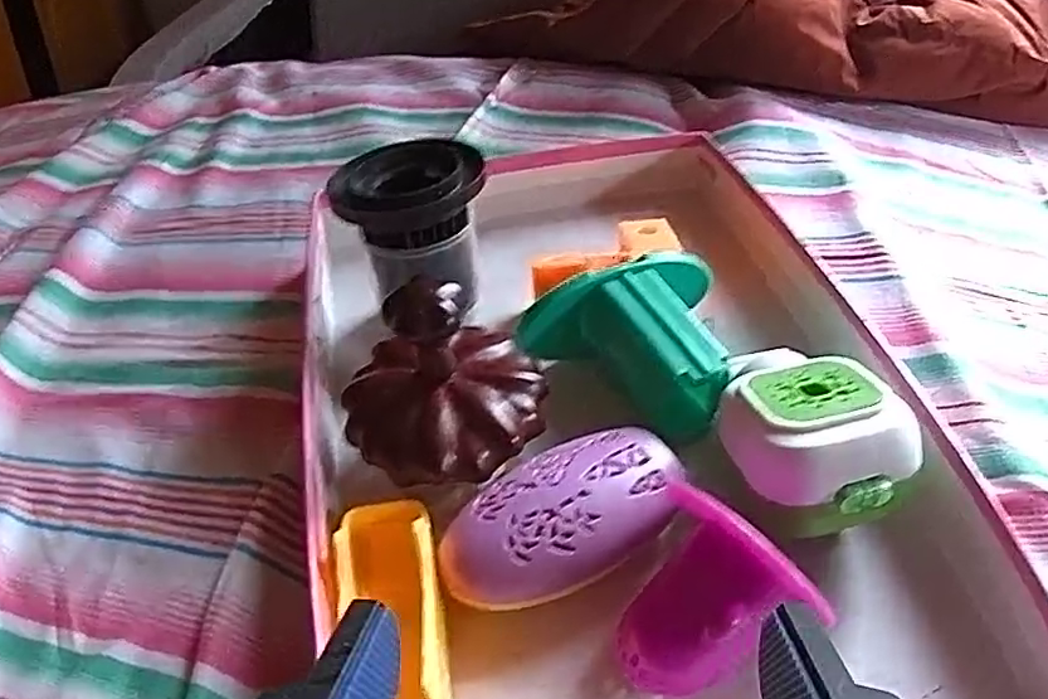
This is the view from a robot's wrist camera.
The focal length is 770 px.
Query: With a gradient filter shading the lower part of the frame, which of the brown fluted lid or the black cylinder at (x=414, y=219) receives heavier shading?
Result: The brown fluted lid.
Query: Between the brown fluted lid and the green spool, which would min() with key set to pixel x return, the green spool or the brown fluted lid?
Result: The brown fluted lid.
